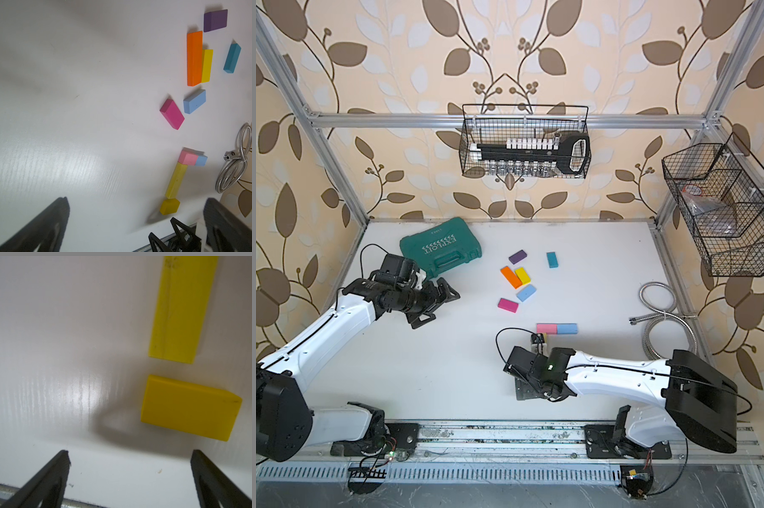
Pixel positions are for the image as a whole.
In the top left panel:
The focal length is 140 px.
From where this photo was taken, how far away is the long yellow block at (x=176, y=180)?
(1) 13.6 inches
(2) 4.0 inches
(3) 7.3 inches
(1)
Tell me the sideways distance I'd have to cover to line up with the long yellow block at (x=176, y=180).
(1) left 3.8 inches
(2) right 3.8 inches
(2)
